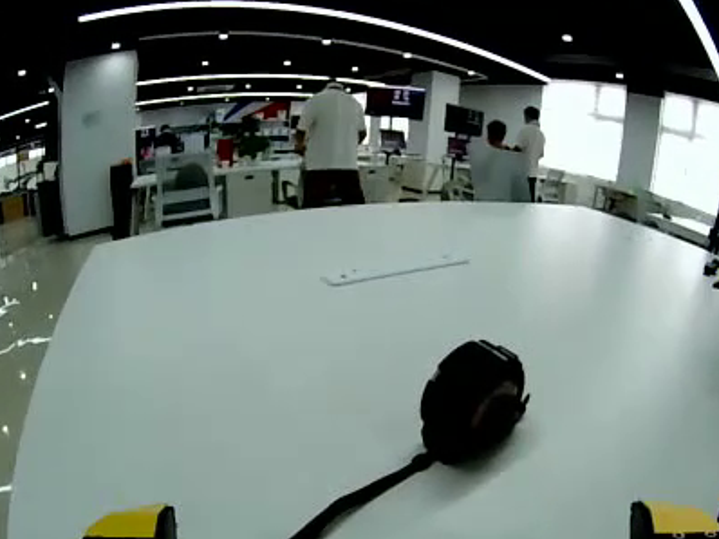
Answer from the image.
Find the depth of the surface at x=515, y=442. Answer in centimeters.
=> 27.7 cm from the camera.
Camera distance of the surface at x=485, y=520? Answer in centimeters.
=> The surface at x=485, y=520 sits about 20.7 cm away.
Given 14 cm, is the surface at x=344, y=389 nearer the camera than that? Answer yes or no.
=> No
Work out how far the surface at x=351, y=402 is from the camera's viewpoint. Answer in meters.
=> It's about 0.333 m away.
